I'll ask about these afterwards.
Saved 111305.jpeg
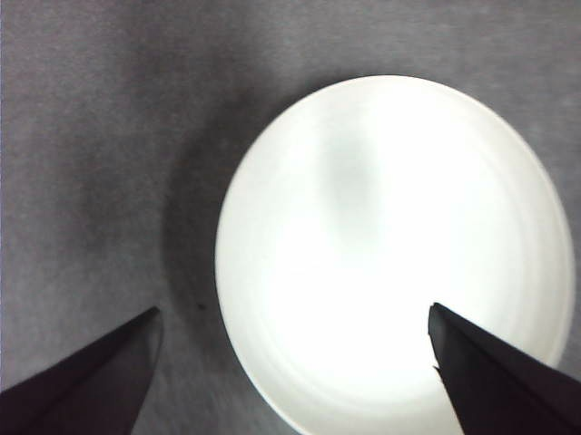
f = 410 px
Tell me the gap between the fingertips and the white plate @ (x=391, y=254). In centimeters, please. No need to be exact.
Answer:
~13 cm
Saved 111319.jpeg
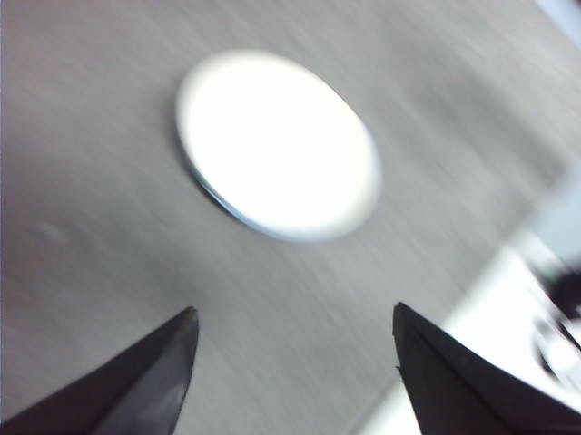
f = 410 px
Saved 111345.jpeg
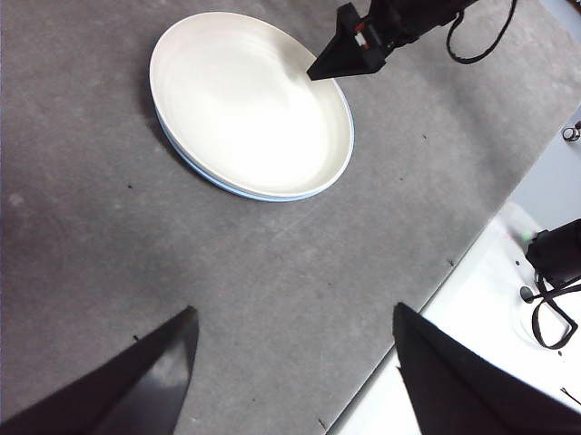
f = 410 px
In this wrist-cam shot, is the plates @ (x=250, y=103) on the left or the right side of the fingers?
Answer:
left
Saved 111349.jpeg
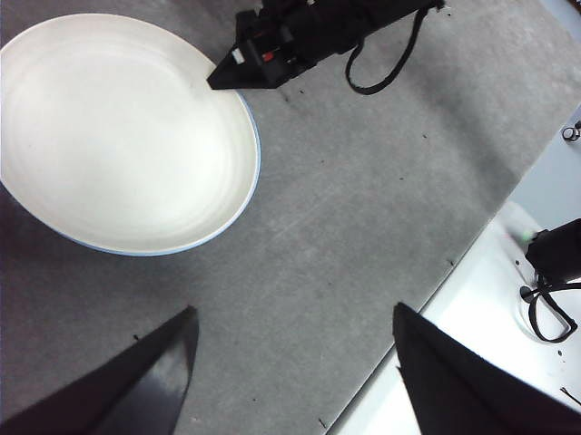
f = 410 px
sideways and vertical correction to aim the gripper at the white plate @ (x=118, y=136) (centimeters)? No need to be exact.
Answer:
14 cm left, 2 cm up
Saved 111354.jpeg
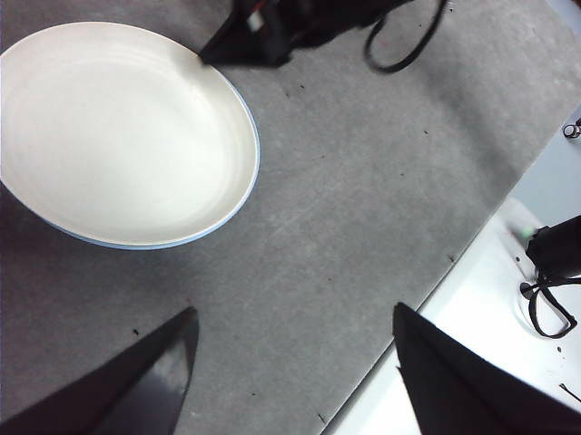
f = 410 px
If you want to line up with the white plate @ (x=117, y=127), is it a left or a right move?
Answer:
left
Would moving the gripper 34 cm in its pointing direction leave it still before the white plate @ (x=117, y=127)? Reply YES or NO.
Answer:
NO
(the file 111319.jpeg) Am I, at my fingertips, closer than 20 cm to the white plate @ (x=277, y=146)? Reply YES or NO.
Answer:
NO
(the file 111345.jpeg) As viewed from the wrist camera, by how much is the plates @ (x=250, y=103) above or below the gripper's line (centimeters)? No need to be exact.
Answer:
3 cm up
